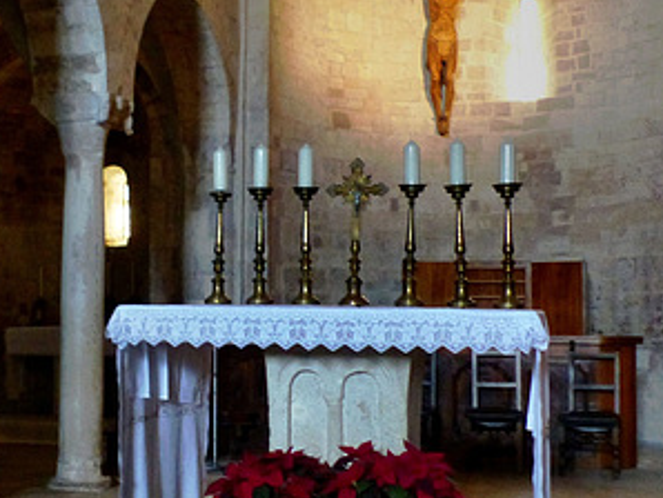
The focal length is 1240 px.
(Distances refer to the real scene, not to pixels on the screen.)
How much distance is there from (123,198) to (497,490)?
28.9 ft

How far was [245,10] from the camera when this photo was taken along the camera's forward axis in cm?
1300

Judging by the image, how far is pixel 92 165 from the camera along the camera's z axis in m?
9.61

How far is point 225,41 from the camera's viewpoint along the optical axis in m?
12.6

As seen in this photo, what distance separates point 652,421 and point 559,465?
2466 mm

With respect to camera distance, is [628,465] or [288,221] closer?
[628,465]

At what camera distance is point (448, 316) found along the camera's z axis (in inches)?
211

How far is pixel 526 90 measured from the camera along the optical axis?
48.7ft

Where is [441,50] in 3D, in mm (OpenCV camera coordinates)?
(1267, -2303, 14385)

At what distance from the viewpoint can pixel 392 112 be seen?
14.6 m

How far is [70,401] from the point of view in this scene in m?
9.30

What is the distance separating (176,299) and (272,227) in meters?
1.58

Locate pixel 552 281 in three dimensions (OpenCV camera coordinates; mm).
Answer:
(2408, 342, 13871)

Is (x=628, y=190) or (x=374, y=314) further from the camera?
(x=628, y=190)

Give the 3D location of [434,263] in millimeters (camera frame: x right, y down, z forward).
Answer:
(1149, 154, 14090)

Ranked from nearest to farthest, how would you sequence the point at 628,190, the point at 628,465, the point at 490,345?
the point at 490,345
the point at 628,465
the point at 628,190

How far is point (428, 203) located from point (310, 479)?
9441 millimetres

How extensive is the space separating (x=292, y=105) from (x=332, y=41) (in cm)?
111

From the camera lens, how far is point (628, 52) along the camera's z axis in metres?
13.8

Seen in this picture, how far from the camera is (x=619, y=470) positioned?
1092 centimetres

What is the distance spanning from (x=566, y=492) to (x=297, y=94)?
5.76m

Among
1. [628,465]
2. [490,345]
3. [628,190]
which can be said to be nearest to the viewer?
[490,345]
